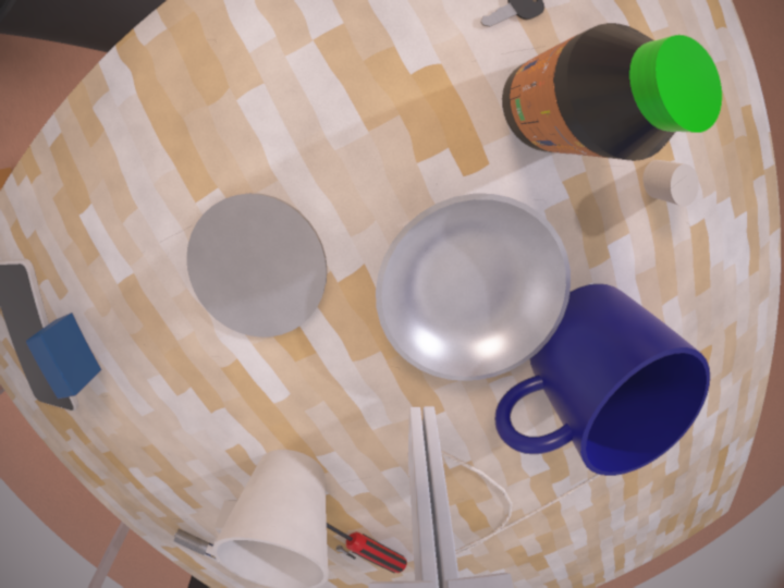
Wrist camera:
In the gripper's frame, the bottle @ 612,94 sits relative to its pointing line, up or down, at 11.3 cm up.
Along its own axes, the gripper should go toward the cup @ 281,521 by 7.8 cm left and 11.5 cm down.
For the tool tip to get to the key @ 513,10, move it 5.6 cm right, 17.0 cm up and 10.7 cm forward.
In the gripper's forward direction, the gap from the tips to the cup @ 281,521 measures 3.1 cm.
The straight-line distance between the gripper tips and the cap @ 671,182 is 18.8 cm.
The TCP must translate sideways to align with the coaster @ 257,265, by 8.6 cm left.
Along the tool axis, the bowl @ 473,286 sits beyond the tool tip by 10.2 cm.
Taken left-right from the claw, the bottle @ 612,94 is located 6.0 cm right.
